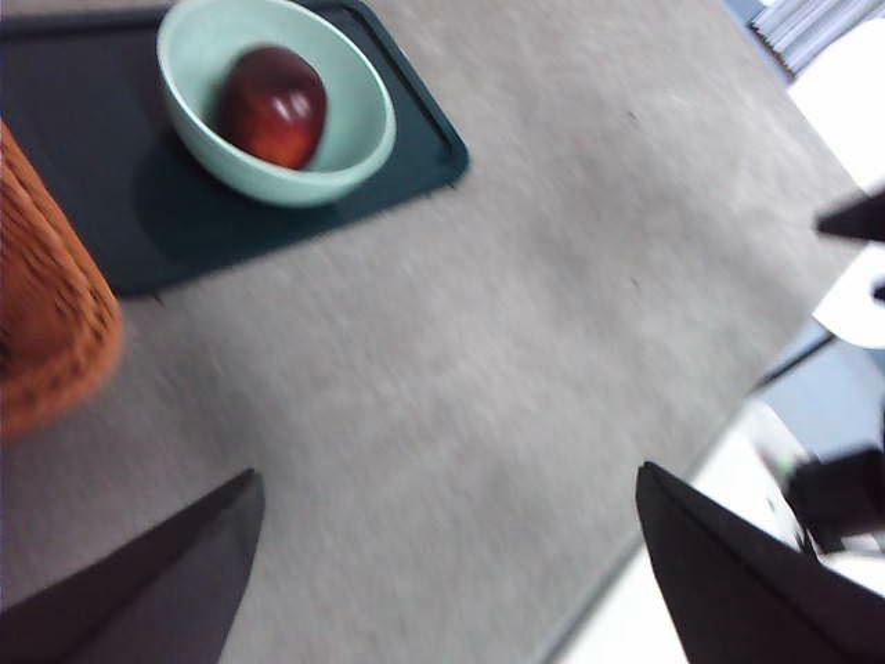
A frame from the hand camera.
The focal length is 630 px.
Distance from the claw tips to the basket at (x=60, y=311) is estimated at 0.187 meters.
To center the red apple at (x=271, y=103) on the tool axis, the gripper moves 0.093 meters to the left and 0.068 meters up.
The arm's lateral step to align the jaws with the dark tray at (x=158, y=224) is 0.151 meters to the left.
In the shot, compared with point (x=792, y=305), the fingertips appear lower.
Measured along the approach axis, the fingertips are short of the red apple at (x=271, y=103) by 0.236 meters.
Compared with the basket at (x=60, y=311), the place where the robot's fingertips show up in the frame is lower.
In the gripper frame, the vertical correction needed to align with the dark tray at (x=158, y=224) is 0.010 meters up.
